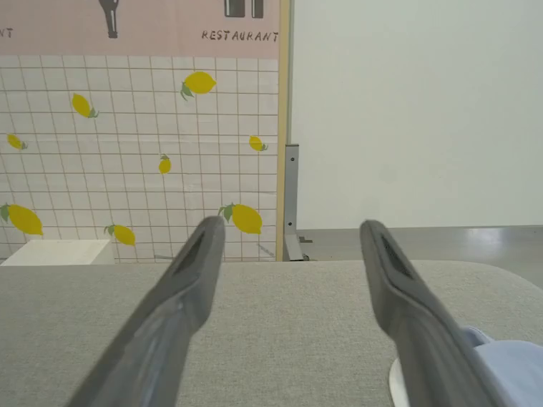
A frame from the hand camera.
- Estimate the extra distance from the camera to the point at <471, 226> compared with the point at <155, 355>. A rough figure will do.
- 113 cm
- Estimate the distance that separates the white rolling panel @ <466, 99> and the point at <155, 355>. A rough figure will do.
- 118 cm
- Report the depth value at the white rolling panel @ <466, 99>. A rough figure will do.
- 103 cm
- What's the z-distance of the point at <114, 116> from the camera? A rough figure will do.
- 86 cm
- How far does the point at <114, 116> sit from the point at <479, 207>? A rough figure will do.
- 114 cm
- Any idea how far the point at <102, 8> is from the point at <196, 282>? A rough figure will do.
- 90 cm
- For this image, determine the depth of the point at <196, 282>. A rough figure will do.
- 9 cm
